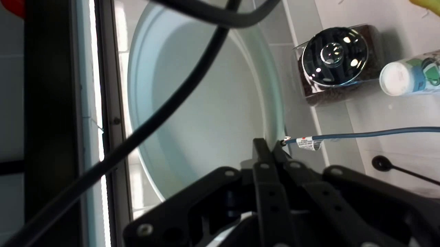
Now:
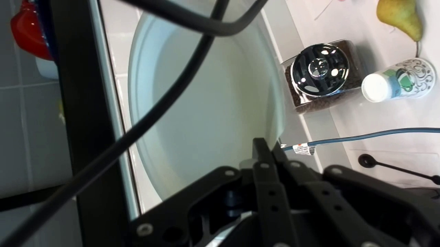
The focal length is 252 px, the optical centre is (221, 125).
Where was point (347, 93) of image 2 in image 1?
[364, 84]
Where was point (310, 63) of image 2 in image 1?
[323, 49]
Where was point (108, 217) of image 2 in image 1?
[58, 190]
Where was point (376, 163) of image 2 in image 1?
[391, 167]
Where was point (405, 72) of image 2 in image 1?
[434, 62]
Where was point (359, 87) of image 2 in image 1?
[377, 78]
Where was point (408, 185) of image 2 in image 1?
[426, 194]
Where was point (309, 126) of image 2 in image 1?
[320, 120]
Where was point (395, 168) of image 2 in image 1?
[411, 174]
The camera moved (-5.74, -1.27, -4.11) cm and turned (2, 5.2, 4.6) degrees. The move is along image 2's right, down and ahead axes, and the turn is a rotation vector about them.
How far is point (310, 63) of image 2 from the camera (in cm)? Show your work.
In image 1: (323, 49)
Lens distortion: small
With the camera's turn undone = (323, 49) rotated by (-2, -5.2, -4.6) degrees = (291, 54)
Disparity in x = 291 - 310 = -19 px
Pixels from centre = 291 - 221 = 70 px
Depth = (focal length · move right - pixels from centre · move ahead) / disparity = (252 · (-5.74) - 70 · (-4.11)) / (-19) = (-1446.48 - (-287.7)) / (-19) = -1158.78 / (-19) = 61.0 cm
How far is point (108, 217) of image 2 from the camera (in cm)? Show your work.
In image 1: (58, 190)
Lens distortion: small
With the camera's turn undone = (58, 190) rotated by (-2, -5.2, -4.6) degrees = (28, 219)
Disparity in x = 28 - 108 = -80 px
Pixels from centre = 28 - 221 = -193 px
Depth = (focal length · move right - pixels from centre · move ahead) / disparity = (252 · (-5.74) - (-193) · (-4.11)) / (-80) = (-1446.48 - 793.23) / (-80) = -2239.71 / (-80) = 28.0 cm
